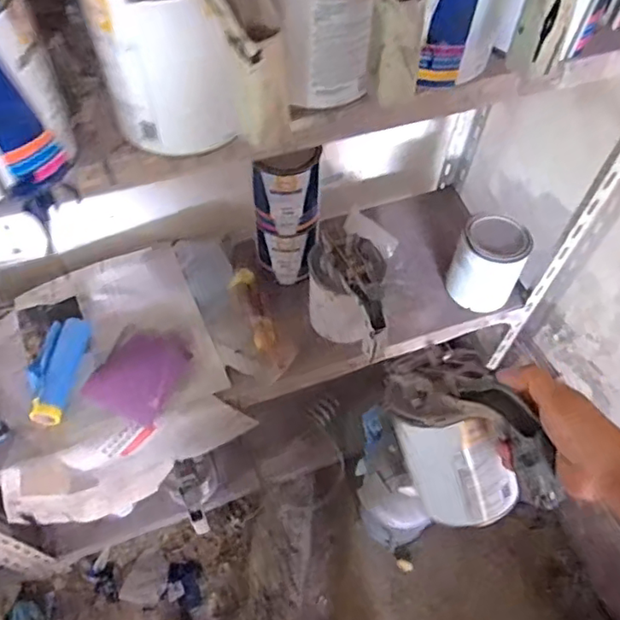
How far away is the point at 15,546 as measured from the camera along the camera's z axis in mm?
1042

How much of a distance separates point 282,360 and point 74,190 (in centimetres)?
48.7

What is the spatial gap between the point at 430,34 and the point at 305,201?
0.399m

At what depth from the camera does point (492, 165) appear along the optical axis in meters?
1.136

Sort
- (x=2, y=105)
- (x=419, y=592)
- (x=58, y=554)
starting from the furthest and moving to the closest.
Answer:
(x=419, y=592) → (x=58, y=554) → (x=2, y=105)

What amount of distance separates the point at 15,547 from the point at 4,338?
1.376ft

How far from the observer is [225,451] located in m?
1.276

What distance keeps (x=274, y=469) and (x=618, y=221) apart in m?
0.869

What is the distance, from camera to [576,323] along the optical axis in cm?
105.2

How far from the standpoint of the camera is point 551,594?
1.297 metres

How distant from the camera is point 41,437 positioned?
2.637 ft

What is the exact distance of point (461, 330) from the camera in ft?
3.160

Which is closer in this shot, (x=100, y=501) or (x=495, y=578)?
(x=100, y=501)

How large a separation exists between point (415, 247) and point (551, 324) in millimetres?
336

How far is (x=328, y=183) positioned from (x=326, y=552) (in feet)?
2.751

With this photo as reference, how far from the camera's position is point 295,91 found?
0.455 meters

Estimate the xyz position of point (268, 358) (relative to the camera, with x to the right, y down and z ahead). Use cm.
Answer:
(-6.5, 7.6, 89.4)

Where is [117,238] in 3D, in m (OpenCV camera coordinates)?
(-0.361, -0.134, 1.070)

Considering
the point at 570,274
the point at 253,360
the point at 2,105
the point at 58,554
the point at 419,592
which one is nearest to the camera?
the point at 2,105

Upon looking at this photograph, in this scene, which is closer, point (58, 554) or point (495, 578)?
point (58, 554)

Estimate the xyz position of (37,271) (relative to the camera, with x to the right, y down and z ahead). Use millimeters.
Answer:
(-501, -71, 1047)

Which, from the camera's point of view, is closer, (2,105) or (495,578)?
(2,105)

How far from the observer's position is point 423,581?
1.345 meters
